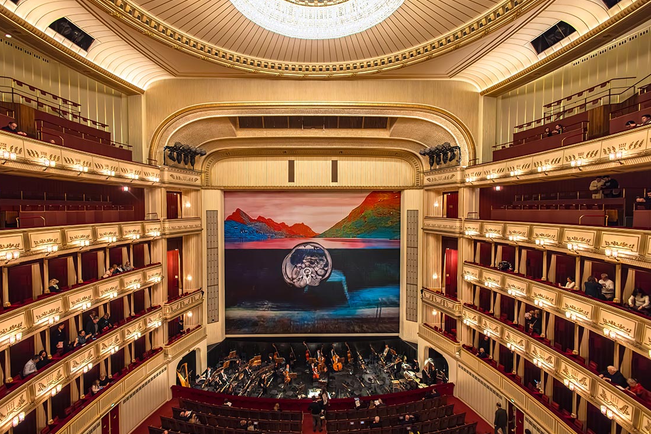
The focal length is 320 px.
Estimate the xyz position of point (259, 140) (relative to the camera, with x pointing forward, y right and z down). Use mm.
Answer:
(16434, -3381, -3908)

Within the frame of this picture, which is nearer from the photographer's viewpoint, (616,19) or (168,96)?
(616,19)

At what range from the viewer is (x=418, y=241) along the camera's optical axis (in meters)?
16.8

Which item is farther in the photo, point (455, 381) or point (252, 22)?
point (455, 381)

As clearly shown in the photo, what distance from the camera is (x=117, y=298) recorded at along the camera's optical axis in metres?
12.1

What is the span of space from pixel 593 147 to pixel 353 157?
1028cm

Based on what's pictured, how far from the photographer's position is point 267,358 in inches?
658

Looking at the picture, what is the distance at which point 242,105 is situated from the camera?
14.3 m

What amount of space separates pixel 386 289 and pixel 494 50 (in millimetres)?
11795

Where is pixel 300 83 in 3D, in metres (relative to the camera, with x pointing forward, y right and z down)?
(14.35, -1.12, -5.89)

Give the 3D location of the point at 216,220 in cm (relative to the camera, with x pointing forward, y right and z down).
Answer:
(1671, -569, 19)

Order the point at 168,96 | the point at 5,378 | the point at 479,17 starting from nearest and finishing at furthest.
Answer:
1. the point at 5,378
2. the point at 479,17
3. the point at 168,96

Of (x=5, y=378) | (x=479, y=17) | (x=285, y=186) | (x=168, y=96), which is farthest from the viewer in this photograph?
(x=285, y=186)

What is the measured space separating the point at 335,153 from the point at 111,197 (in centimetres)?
1039

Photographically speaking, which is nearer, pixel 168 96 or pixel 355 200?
pixel 168 96

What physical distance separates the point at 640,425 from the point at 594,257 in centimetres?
383

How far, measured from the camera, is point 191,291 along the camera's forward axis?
15481 millimetres

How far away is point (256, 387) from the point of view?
48.1 ft

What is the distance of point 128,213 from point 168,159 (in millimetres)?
3014

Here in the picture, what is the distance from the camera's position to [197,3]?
9.58m

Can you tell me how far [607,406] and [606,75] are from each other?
9574 millimetres

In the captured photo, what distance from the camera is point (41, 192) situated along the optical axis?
10.2 m

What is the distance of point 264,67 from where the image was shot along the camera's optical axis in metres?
12.9
